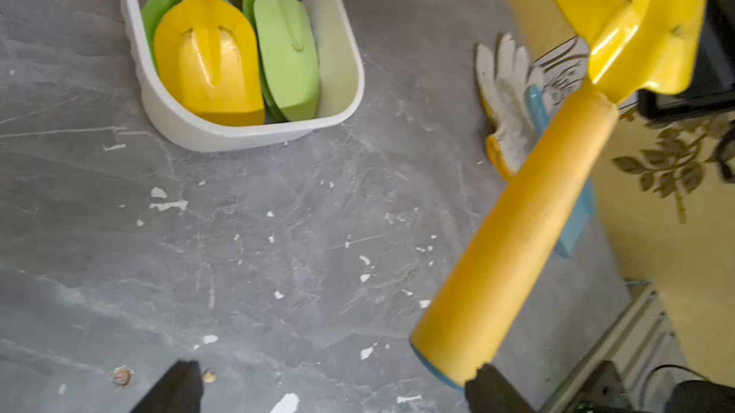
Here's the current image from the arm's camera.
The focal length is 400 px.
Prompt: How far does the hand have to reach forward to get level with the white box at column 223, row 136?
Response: 15.4 centimeters.

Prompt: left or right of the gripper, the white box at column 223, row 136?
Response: Left.

